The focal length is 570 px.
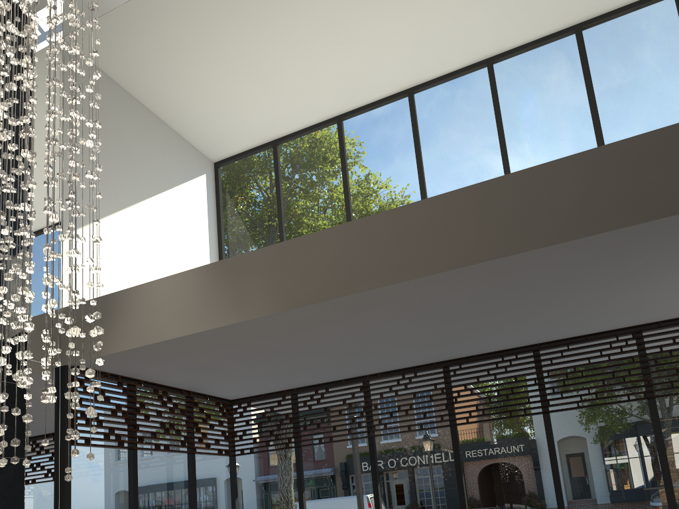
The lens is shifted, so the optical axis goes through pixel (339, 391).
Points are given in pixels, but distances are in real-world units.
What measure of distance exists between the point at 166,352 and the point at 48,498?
142cm

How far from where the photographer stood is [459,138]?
6028 millimetres

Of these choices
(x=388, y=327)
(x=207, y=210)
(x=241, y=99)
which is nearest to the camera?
(x=388, y=327)

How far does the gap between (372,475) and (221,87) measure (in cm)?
439

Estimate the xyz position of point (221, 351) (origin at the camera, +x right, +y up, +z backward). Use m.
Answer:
(-0.97, 0.33, -4.67)

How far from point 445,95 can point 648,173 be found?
3.77m

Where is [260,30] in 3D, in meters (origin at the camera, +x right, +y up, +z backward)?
(-0.75, 3.42, -5.40)

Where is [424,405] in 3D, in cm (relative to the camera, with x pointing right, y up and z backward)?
(86, -14, -577)

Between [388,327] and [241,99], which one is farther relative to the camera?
[241,99]

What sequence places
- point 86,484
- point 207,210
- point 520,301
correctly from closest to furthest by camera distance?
point 520,301 < point 86,484 < point 207,210

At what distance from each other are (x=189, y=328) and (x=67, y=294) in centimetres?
145

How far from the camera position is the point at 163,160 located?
20.9 ft

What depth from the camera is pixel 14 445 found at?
300 cm

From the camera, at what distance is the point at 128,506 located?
5.09 meters

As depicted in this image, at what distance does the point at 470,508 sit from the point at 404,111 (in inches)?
171

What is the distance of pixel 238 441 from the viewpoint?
653 cm

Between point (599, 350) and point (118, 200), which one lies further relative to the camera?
point (118, 200)

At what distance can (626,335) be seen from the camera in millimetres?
5051

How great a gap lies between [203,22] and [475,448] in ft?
15.4

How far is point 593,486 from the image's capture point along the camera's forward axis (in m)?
5.03

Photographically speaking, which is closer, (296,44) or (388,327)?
(388,327)

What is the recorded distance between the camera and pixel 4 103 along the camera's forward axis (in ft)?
8.89

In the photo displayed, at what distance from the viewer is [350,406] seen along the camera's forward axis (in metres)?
6.03
